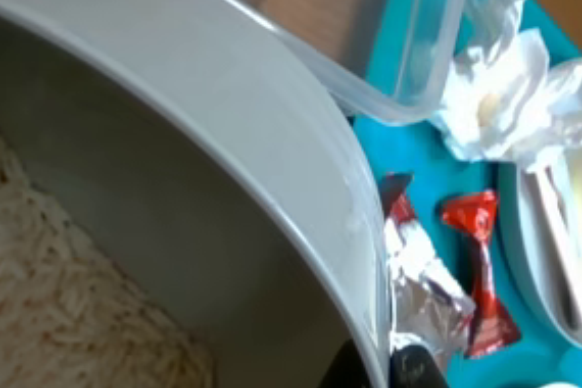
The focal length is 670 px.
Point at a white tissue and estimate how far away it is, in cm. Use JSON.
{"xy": [511, 117], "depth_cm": 33.2}
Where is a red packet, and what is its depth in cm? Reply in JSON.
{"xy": [470, 209], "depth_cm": 34.4}
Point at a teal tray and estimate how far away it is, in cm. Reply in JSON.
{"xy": [542, 360], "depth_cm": 40.6}
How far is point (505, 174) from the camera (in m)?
0.38
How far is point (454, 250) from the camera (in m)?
0.35
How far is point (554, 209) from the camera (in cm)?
40.5
